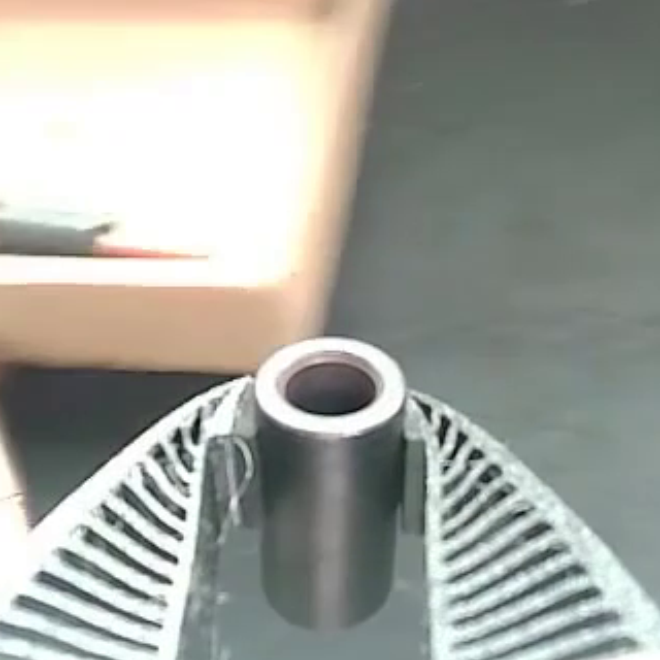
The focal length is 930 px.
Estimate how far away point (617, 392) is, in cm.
23.0
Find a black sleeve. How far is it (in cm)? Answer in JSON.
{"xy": [326, 475], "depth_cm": 11.3}
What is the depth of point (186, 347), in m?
0.230
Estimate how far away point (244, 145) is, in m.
0.292
